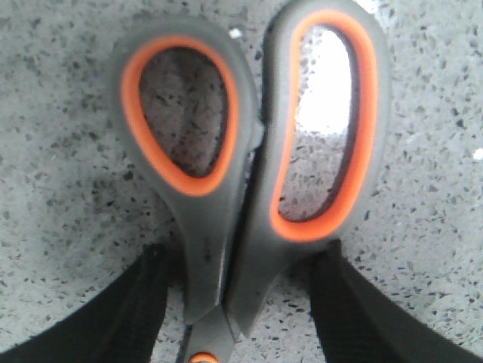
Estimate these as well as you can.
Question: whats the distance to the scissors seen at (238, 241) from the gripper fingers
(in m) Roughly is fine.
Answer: about 0.01 metres

